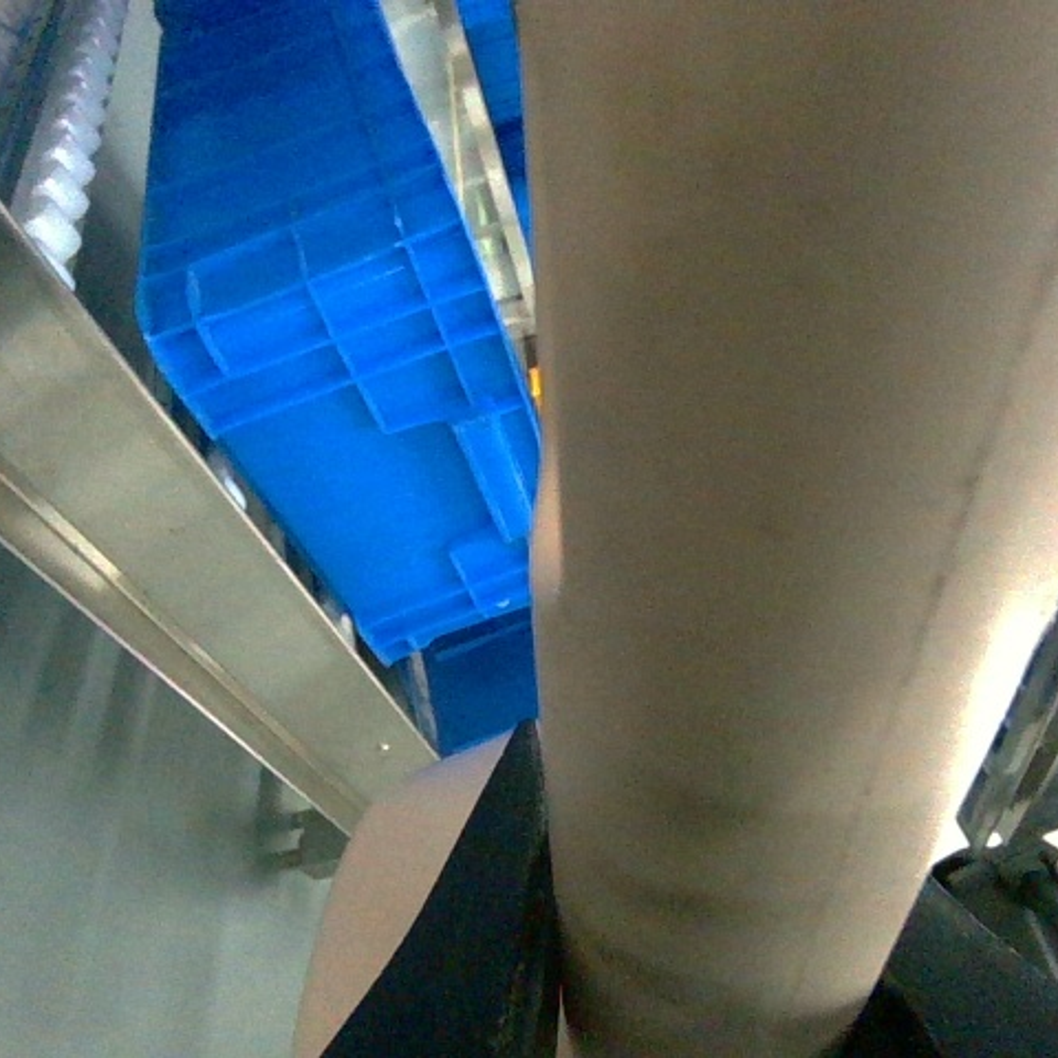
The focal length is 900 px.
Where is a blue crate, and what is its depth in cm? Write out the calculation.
Pixel: (322, 325)
Opposite edges: (165, 376), (474, 257)
Span in the image = √((474 - 165)² + (376 - 257)²) = 331 px
Real span ≈ 14.8 cm
Distance = focal length · real span / span in the image = 900 · 14.8 / 331 = 40.2 cm
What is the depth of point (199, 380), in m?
0.399
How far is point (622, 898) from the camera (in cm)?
6.4
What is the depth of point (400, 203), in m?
0.427
